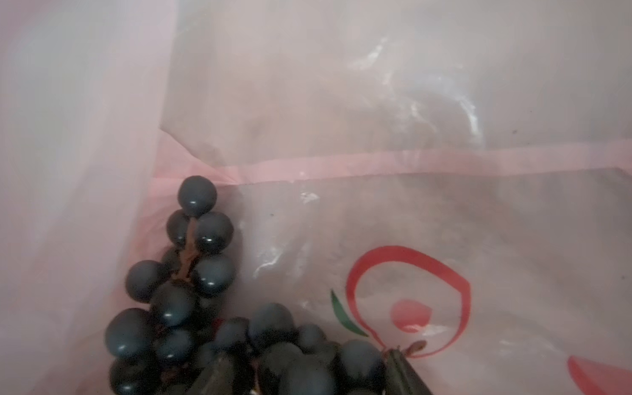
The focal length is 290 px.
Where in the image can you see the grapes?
(212, 274)

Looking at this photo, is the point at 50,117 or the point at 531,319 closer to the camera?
the point at 531,319

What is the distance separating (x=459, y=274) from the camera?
125 millimetres

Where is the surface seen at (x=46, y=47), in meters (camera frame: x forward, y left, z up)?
(0.197, 0.191, 0.100)

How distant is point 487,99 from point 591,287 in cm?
7.8

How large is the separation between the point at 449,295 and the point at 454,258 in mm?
15

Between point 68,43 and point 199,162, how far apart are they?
0.441ft

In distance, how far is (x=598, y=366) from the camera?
4.41 inches

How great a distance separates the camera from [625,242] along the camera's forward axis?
0.361 ft

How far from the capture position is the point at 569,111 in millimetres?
115

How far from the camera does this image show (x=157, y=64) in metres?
0.172

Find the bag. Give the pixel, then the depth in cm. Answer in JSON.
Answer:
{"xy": [352, 62], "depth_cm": 13.8}

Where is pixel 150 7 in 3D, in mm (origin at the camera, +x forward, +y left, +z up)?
(173, 102, 109)

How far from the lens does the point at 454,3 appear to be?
0.127 meters

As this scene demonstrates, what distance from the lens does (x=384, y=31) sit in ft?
0.441

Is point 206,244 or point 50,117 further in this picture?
point 50,117

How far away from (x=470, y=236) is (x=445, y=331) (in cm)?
4.1

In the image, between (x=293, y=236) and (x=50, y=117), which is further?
(x=50, y=117)

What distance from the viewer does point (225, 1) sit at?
158mm
